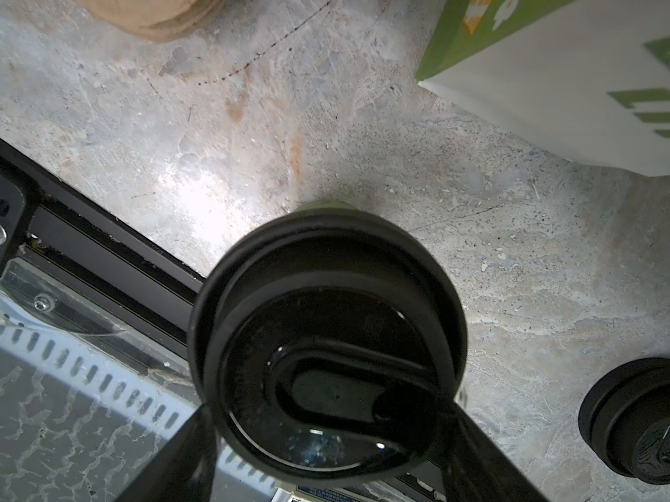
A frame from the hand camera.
Input: Keeping the black sip lid near (327, 345) visible while masking the loose black lid near (652, 420), from which side of the image should a card slide in: right or left?
Output: right
Input: If this image were shown on a transparent display and viewed from its back, is the loose black lid near (652, 420) to the left or right of the black sip lid near (327, 345)?
Output: left
Input: Considering only the black sip lid near (327, 345) and the loose black lid near (652, 420), is the black sip lid near (327, 345) in the foreground or the background?
Output: the foreground
